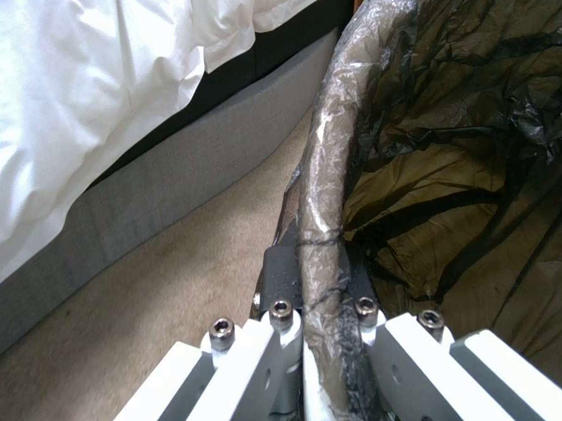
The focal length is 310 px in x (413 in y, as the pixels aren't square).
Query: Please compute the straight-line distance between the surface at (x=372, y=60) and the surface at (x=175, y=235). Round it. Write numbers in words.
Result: Sixty-eight centimetres.
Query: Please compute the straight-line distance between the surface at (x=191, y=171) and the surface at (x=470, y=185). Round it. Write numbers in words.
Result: Sixty-four centimetres.
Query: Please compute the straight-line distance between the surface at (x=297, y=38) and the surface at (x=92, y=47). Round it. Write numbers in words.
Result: Sixty-eight centimetres.
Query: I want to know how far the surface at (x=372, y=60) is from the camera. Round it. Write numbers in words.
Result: Twelve centimetres.
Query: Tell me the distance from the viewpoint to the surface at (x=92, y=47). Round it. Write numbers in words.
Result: Forty-one centimetres.
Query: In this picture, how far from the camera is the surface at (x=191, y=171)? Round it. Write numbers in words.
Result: Seventy-five centimetres.
